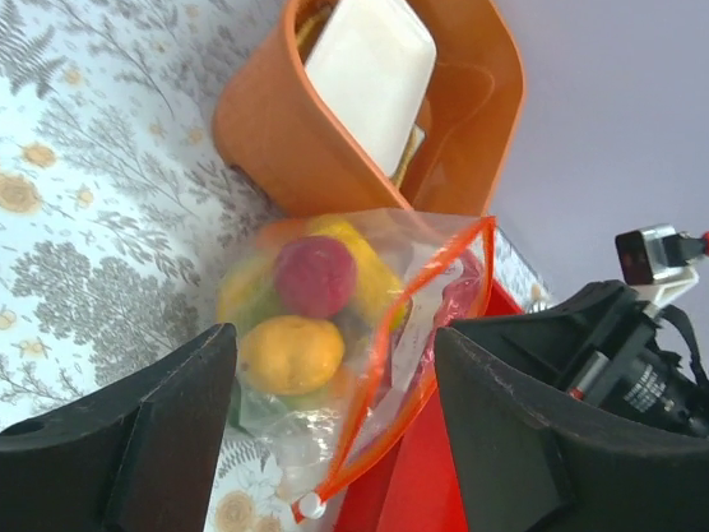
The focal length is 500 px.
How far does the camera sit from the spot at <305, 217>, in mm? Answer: 517 millimetres.
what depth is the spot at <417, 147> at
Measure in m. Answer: 0.671 metres.
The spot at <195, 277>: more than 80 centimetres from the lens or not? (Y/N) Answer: N.
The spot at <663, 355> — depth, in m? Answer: 0.347 metres.
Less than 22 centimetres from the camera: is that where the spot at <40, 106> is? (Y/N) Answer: N.
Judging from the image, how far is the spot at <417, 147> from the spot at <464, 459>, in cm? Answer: 59.4 centimetres.
